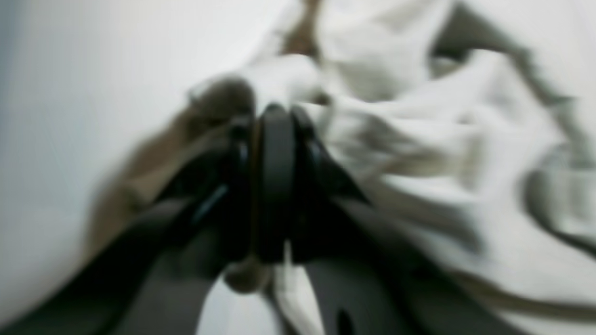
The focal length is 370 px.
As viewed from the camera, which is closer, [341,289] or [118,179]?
[341,289]

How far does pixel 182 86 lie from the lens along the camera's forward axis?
0.21m

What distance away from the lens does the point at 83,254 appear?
0.18 meters

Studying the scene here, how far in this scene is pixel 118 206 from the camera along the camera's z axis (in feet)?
0.62

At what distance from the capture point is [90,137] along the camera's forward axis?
19.0 cm

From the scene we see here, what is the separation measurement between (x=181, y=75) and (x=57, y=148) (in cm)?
7.8

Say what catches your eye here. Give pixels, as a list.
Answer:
- t-shirt (432, 112)

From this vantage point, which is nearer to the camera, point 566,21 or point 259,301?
point 259,301

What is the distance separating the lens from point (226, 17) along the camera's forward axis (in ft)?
0.74

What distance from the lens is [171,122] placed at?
0.20 metres

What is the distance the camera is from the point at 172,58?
0.21 metres

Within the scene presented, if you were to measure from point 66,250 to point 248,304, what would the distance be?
0.10m

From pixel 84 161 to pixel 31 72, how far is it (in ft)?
0.18

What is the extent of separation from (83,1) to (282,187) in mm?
184

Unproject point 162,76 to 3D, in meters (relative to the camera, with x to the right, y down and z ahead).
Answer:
(-0.080, -0.053, 0.207)

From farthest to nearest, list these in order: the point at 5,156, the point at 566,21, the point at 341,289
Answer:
the point at 566,21, the point at 5,156, the point at 341,289

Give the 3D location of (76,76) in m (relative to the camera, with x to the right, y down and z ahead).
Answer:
(-0.123, -0.050, 0.191)

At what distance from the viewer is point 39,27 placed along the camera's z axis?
7.38 inches
